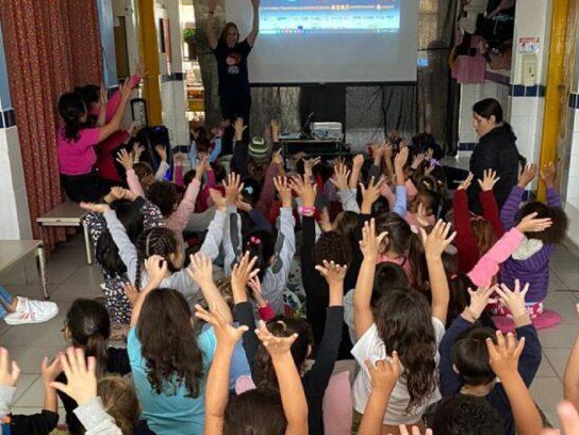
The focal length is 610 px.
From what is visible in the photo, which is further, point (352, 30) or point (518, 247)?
point (352, 30)

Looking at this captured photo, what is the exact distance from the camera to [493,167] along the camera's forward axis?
414 cm

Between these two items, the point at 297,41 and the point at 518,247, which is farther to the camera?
the point at 297,41

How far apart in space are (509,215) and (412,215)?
0.55 meters

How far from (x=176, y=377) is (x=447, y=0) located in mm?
7267

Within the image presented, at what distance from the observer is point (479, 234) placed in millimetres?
3062

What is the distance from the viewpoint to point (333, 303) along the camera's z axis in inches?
80.7

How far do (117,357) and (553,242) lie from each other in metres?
2.20

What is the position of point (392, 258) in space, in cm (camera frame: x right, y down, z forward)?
(46, 18, 271)

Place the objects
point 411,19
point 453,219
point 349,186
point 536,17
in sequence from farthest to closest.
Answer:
point 411,19
point 536,17
point 349,186
point 453,219

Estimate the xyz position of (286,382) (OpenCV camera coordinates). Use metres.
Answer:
(-0.01, 0.41, 1.53)

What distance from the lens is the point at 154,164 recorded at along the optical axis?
613 cm

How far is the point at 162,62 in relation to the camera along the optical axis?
25.9 feet

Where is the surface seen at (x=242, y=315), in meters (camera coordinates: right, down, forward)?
(-0.16, 0.33, 2.06)

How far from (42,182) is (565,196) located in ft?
14.3

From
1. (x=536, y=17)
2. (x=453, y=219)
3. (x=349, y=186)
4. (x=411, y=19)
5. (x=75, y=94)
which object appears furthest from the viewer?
(x=411, y=19)

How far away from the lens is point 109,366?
2359mm

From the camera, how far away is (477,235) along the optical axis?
120 inches

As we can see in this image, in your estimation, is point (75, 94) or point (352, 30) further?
point (352, 30)

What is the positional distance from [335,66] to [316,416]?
6636 mm

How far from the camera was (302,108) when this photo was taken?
851 cm

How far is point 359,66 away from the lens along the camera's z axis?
783cm

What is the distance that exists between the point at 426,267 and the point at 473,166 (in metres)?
1.77
